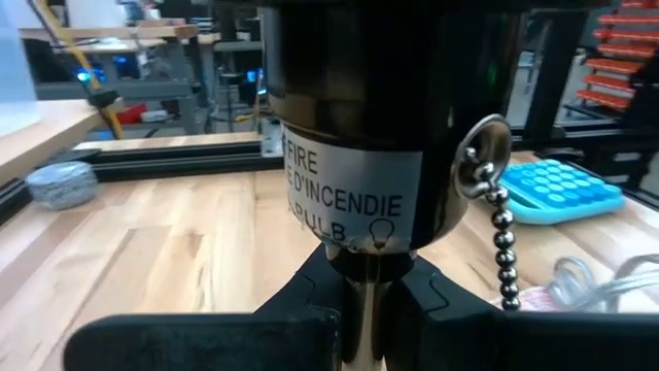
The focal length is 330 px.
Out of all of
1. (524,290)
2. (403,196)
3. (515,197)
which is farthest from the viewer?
(515,197)

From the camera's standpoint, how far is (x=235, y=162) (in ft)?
1.375

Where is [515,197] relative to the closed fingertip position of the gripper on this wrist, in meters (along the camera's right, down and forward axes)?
(0.176, -0.010, 0.226)

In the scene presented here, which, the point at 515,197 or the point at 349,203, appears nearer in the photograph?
the point at 349,203

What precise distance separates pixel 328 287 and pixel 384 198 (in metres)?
0.021

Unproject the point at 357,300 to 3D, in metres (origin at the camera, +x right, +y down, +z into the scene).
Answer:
(0.006, 0.024, 0.072)

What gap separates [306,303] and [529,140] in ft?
1.711

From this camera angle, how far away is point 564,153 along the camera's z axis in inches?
18.31

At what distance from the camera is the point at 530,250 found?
0.909 feet

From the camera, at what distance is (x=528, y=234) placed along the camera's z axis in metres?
0.299

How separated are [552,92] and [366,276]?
501mm

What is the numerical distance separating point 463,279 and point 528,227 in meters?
0.107

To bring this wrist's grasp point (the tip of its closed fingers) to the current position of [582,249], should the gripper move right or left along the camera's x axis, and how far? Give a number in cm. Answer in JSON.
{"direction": "right", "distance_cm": 19.7}

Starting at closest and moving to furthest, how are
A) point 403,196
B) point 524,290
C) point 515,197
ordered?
point 403,196, point 524,290, point 515,197

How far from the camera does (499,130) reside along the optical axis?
0.059m

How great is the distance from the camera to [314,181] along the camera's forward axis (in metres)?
0.065

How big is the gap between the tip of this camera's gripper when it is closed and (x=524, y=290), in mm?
190

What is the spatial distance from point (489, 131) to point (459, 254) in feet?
0.797

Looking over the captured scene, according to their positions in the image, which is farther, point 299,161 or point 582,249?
point 582,249

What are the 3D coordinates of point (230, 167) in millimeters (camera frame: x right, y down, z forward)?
(-129, -26, 422)

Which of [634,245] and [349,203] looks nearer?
[349,203]

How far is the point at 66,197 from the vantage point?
13.31 inches

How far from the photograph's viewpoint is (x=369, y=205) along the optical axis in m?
0.062

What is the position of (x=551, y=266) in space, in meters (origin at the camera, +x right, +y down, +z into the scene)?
(0.172, 0.061, 0.258)

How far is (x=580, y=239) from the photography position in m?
0.286

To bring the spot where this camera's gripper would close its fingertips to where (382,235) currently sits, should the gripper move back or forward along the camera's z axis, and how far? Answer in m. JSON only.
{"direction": "back", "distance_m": 0.045}

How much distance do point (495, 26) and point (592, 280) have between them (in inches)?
10.46
